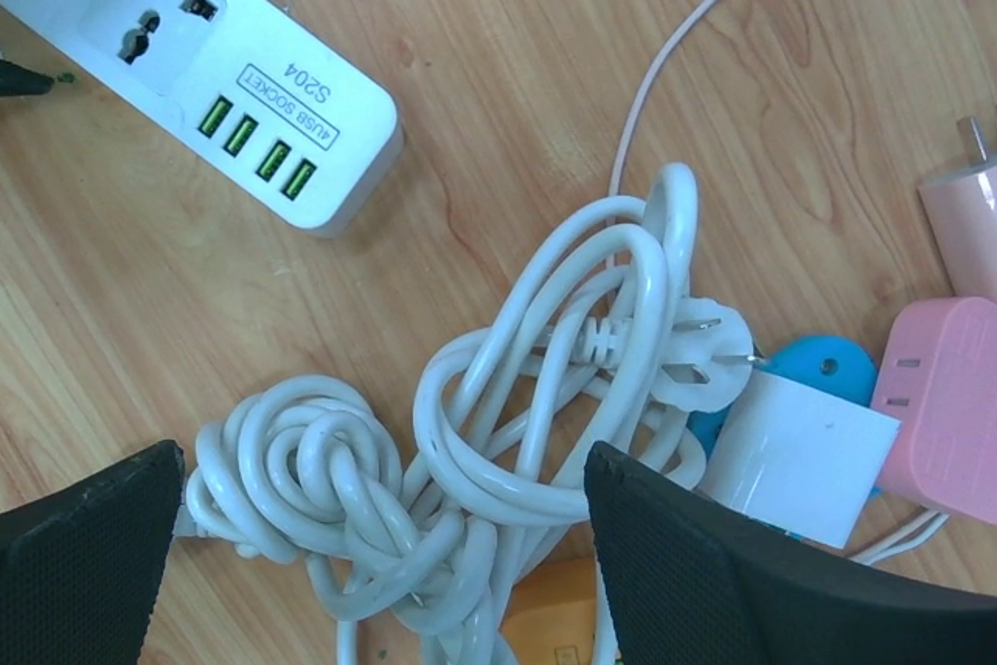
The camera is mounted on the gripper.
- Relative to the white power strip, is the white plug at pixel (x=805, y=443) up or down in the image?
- down
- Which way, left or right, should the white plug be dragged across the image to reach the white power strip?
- left
